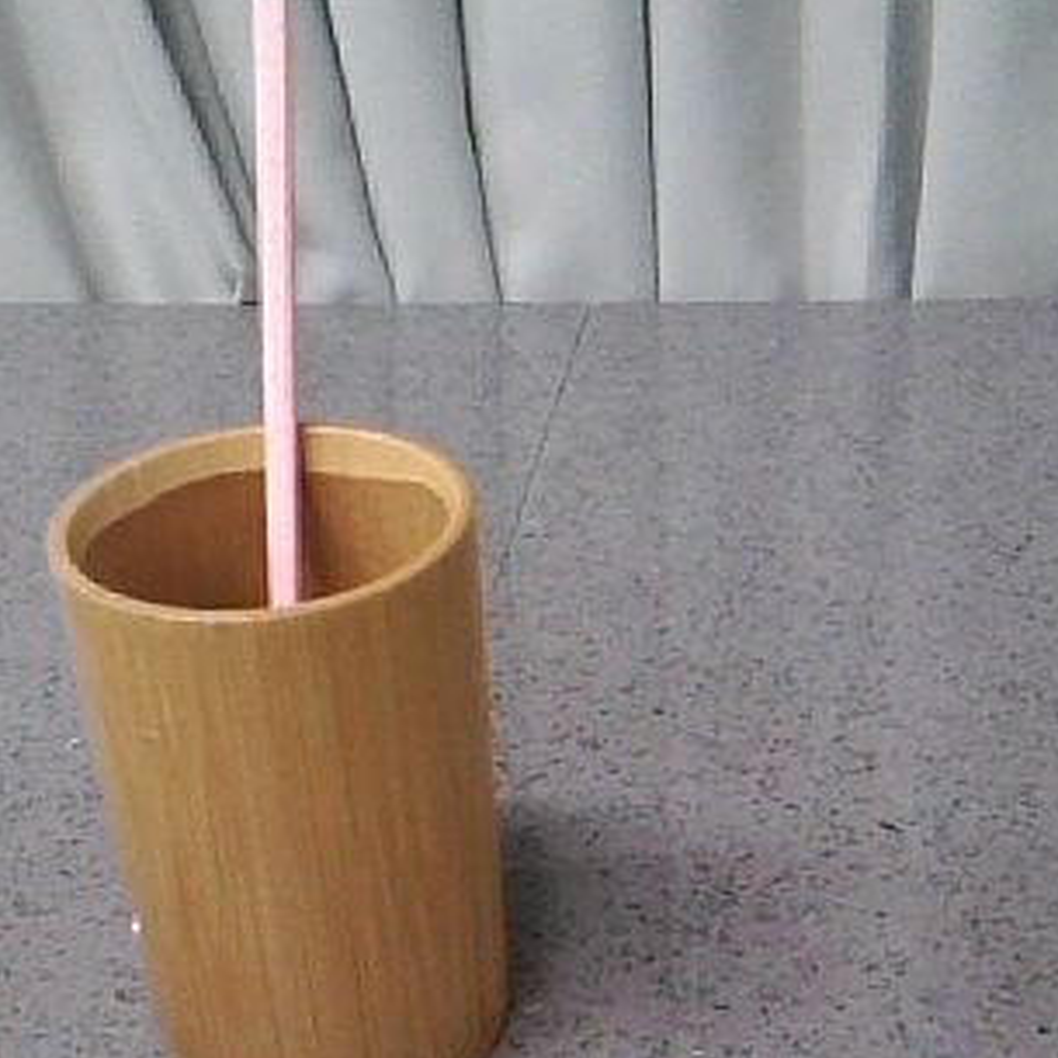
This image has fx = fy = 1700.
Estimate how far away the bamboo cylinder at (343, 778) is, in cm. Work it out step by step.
Real span ≈ 7.5 cm
Endpoints: (106, 795), (490, 768)
Apparent span = √((490 − 106)² + (795 − 768)²) = 385 px
Distance from the camera = focal length × real span / apparent span = 1700 × 7.5 / 385 = 33.1 cm
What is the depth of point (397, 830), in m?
0.32
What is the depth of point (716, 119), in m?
0.70
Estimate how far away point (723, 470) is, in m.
0.61
